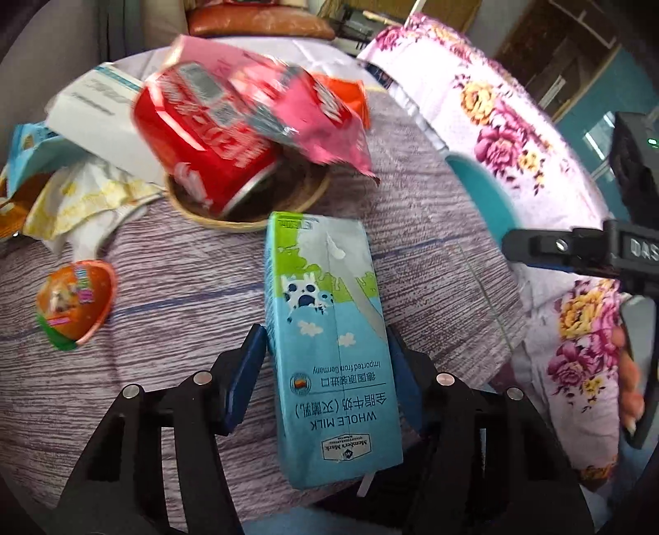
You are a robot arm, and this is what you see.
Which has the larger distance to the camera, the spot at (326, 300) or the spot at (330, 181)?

spot at (330, 181)

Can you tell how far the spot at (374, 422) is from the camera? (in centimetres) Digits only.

8.5

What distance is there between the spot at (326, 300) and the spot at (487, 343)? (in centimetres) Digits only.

16.8

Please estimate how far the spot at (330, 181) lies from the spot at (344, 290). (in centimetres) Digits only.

11.9

